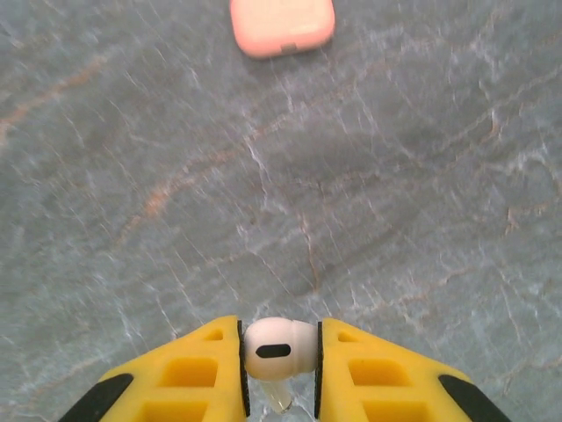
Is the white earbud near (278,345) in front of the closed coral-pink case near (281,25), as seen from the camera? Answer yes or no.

Yes.

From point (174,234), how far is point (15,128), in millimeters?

About 126 millimeters.

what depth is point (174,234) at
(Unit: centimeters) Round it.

About 19 centimeters.

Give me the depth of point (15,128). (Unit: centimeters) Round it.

About 21 centimeters.

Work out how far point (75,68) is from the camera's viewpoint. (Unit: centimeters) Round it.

About 22 centimeters.

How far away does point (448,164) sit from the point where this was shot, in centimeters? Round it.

About 19 centimeters.

